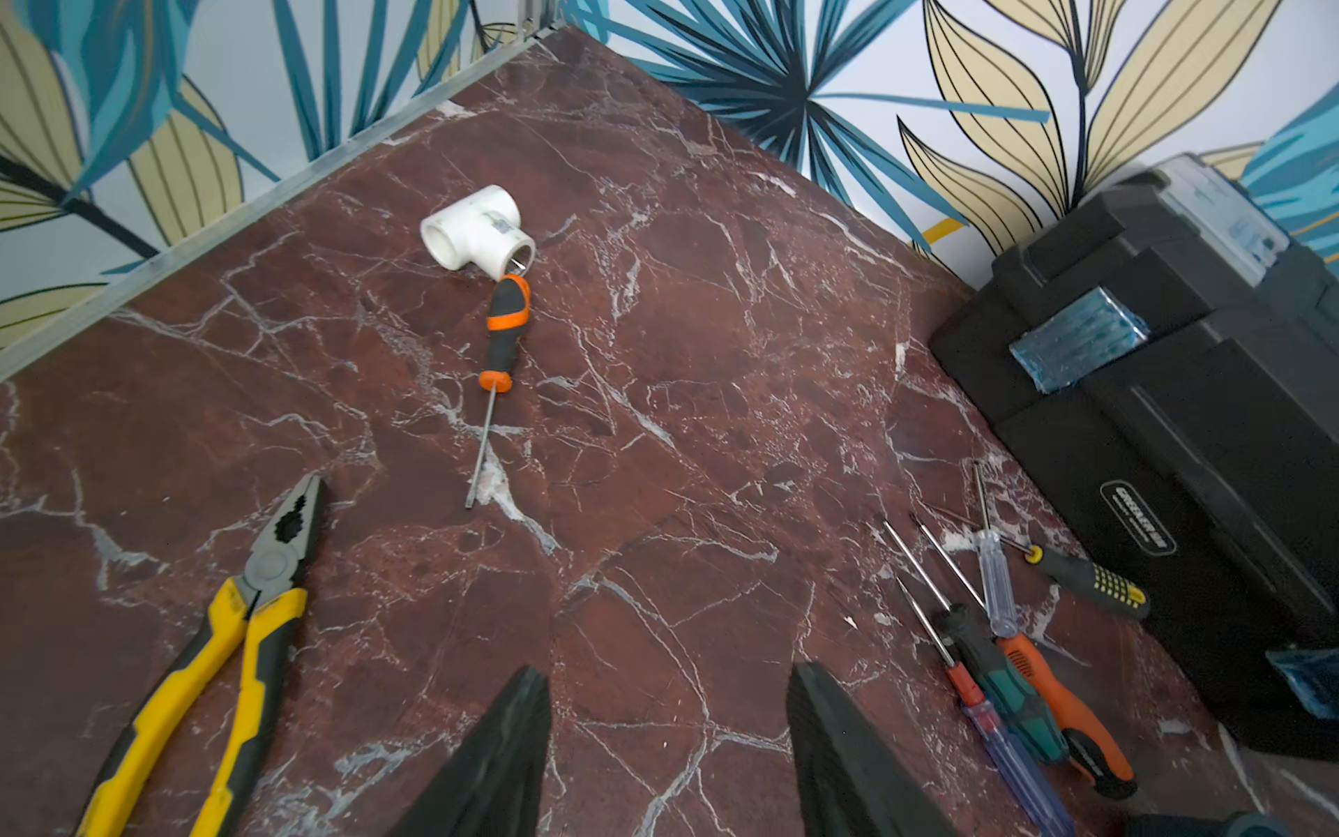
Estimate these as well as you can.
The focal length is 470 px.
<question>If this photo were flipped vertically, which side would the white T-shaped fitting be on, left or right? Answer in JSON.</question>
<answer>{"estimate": "left"}</answer>
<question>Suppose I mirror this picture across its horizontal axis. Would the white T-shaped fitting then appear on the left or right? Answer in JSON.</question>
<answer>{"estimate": "left"}</answer>
